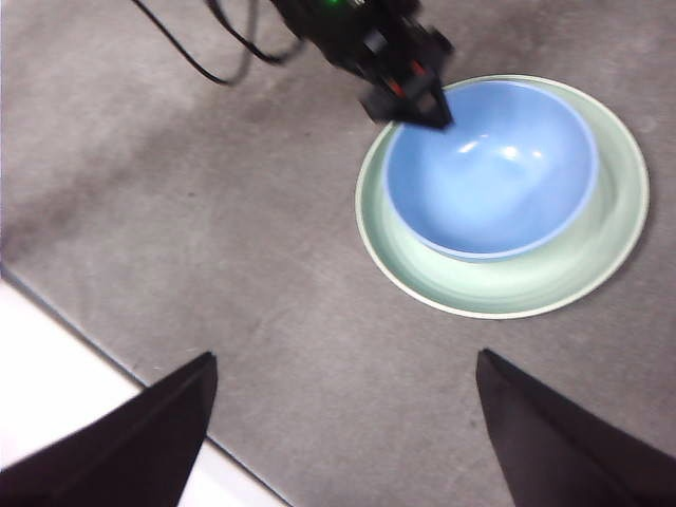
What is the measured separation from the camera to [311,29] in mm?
297

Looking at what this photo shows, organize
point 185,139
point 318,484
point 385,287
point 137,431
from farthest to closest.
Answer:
point 185,139, point 385,287, point 318,484, point 137,431

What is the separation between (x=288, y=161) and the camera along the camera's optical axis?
1.423ft

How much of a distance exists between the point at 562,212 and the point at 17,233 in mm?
508

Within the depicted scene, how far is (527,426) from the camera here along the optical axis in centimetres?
9.4

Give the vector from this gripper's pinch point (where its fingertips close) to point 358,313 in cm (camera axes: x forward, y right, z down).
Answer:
(23.9, 0.8, 1.7)

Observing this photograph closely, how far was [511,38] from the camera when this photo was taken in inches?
16.70

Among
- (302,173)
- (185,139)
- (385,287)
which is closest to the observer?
(385,287)

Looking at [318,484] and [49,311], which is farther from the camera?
[49,311]

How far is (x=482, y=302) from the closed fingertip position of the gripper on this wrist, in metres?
0.230

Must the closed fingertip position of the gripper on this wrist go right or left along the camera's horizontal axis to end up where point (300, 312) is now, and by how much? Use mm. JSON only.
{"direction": "left", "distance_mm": 37}

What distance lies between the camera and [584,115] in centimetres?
35.9

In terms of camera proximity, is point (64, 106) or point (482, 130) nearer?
point (482, 130)

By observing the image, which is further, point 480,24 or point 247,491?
point 480,24

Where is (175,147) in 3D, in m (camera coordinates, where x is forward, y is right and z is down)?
(0.476, -0.170, -0.104)

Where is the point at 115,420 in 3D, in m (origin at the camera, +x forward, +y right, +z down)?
(0.087, -0.042, 0.031)

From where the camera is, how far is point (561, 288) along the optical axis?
0.321 meters

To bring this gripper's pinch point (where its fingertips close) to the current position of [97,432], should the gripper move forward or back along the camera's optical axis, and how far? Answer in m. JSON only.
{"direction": "back", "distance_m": 0.040}

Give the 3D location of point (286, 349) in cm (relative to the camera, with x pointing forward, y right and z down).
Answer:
(36.5, -4.6, 7.5)

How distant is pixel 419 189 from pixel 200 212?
7.99 inches

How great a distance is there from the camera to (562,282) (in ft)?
1.064

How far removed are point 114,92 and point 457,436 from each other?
1.631 ft

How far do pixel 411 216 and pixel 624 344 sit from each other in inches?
6.42

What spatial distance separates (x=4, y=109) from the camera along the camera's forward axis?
575 millimetres

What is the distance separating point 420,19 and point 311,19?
8.20 inches

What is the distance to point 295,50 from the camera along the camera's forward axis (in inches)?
19.14

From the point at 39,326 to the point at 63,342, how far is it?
35 mm
